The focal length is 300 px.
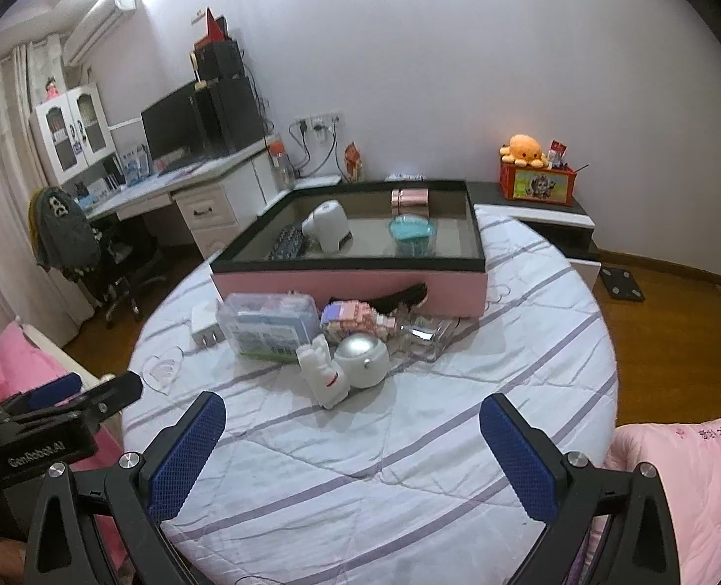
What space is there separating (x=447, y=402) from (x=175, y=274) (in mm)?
2231

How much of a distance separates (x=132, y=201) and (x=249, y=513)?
1.652 m

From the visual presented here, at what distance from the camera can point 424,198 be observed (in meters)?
0.404

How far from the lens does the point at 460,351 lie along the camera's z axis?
0.820 feet

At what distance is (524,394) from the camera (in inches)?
8.07

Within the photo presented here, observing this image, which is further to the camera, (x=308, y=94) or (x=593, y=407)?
(x=308, y=94)

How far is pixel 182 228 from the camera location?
2.031 meters

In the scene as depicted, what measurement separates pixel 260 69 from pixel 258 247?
138.3 centimetres

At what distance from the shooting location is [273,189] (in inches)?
56.72

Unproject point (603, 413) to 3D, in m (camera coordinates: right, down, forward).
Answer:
(0.198, 0.093, 0.173)

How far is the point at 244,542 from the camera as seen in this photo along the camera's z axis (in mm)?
144

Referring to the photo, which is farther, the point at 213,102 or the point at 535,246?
the point at 213,102

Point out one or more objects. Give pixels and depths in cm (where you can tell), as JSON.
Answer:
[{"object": "clear holder", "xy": [425, 337]}, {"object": "white striped cloth", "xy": [356, 465], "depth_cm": 18.6}, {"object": "pink box", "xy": [356, 288], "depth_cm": 28.0}, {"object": "pink block toy", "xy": [356, 320], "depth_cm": 24.3}, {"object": "black keypad", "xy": [287, 243], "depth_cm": 39.8}, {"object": "black clip", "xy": [401, 298], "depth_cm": 26.1}]

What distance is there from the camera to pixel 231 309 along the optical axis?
0.256 meters

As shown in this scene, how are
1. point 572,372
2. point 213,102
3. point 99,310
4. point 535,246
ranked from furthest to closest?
point 99,310, point 213,102, point 535,246, point 572,372

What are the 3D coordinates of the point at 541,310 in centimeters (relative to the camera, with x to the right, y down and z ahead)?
(18.3, 1.6, 26.8)

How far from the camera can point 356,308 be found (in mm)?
248

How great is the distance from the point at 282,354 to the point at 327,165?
4.671 feet
